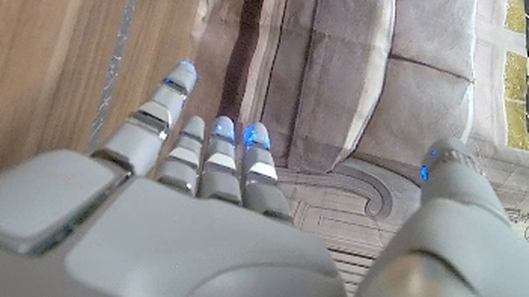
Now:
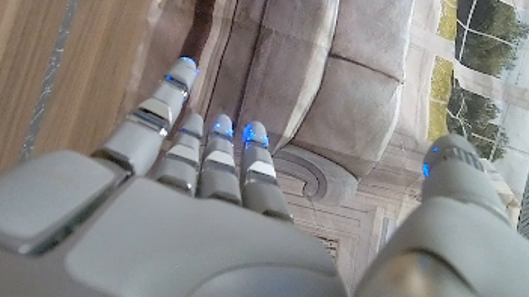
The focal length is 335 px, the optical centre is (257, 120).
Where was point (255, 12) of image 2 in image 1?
[305, 17]
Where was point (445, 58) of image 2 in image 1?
[517, 52]
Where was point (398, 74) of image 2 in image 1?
[467, 73]
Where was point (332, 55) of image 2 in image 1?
[392, 56]
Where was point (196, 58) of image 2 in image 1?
[245, 69]
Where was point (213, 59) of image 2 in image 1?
[262, 70]
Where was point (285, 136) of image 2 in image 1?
[345, 148]
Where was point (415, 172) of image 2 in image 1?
[494, 183]
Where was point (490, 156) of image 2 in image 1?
out of view
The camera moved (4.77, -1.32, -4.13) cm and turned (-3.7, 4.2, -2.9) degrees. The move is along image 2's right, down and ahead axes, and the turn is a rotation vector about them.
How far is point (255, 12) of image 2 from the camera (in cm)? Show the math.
Same point in image 1: (305, 17)
Lens distortion: small, but non-square pixels can throw off triangulation
Depth by eye ≈ 55.6 cm
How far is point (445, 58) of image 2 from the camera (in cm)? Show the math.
Same point in image 1: (517, 52)
Lens distortion: small, but non-square pixels can throw off triangulation
Depth by eye ≈ 62.4 cm
